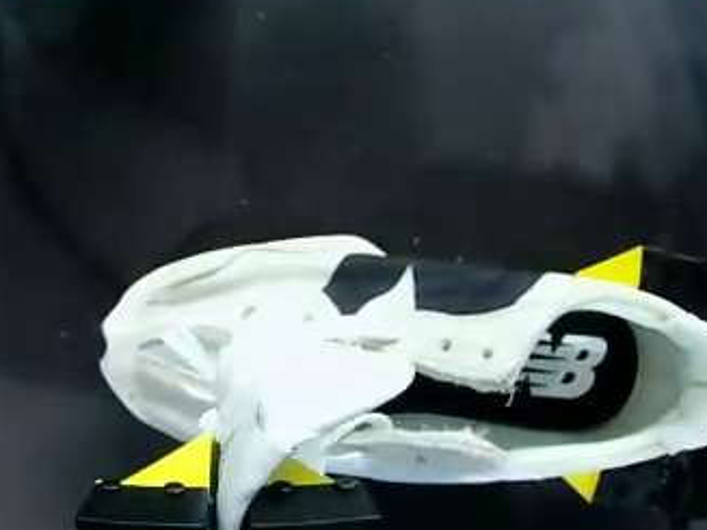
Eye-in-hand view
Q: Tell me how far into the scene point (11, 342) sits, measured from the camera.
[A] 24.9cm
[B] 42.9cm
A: A
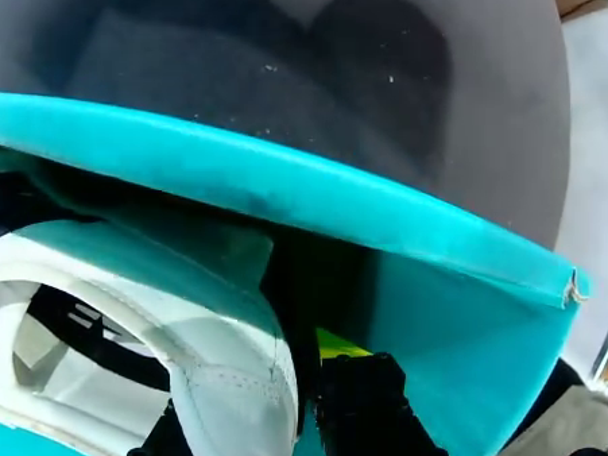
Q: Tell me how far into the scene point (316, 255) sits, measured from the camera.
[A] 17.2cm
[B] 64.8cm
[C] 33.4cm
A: A
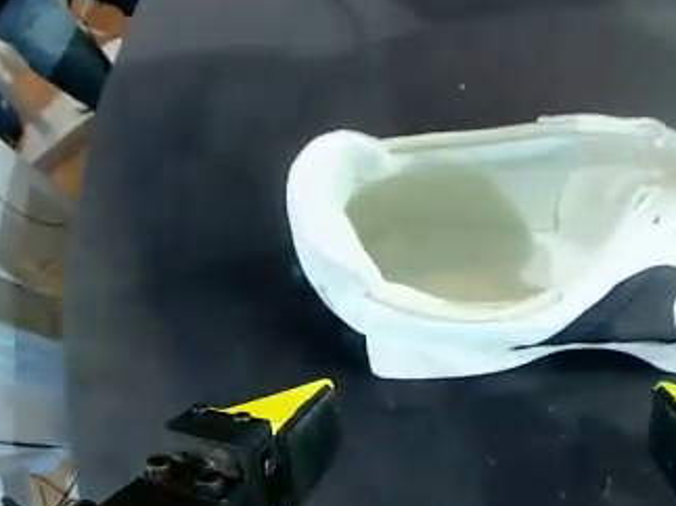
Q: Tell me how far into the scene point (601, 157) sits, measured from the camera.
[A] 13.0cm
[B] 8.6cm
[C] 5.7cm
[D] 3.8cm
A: A
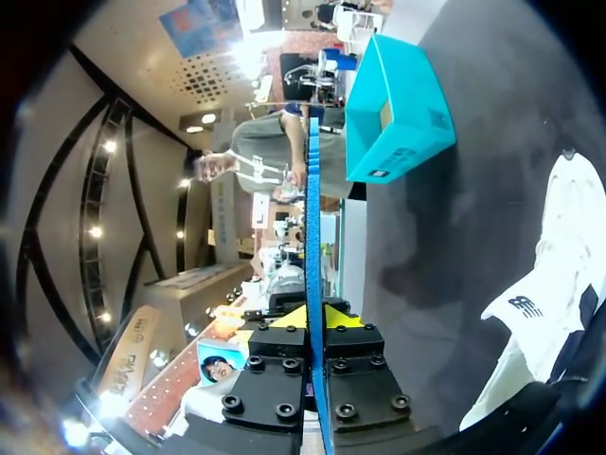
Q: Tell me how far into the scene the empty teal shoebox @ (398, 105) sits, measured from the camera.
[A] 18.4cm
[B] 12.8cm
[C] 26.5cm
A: C
